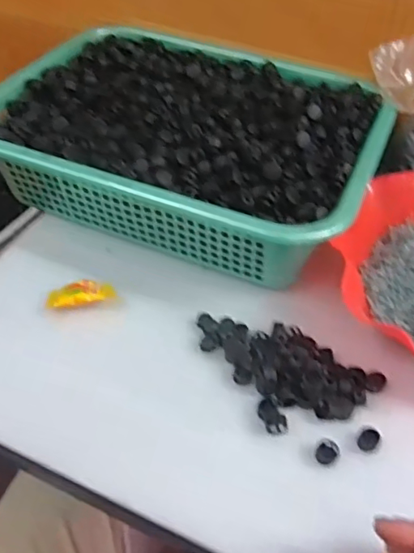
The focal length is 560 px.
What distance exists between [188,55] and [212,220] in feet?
0.918

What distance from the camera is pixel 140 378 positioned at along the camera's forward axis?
18.64 inches

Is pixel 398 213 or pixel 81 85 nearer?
pixel 398 213

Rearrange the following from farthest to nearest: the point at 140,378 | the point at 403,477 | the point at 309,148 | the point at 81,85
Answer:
the point at 81,85
the point at 309,148
the point at 140,378
the point at 403,477

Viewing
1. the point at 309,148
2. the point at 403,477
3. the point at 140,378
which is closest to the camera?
the point at 403,477

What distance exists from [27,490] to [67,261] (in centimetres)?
21.5

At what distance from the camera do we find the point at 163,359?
19.00 inches

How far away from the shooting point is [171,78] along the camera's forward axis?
63.4 centimetres

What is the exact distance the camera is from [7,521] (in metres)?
0.521

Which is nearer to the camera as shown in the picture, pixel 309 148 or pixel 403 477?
pixel 403 477

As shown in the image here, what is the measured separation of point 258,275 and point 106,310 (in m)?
0.141

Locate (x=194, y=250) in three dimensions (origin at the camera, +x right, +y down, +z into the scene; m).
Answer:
(-0.012, -0.025, 0.525)

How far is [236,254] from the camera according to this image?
1.649ft

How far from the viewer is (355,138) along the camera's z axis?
56.6 cm

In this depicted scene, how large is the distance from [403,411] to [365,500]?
78 millimetres

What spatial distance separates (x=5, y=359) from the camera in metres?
0.471

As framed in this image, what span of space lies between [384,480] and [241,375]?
130 mm

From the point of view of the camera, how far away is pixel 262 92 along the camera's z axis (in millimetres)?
609

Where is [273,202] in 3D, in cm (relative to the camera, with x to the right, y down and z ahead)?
(5.7, -6.4, 48.0)

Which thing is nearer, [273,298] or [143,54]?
[273,298]

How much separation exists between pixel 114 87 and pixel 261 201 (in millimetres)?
250

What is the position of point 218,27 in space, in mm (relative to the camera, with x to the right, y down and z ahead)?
(21, -452, 1001)

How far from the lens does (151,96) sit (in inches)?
24.00
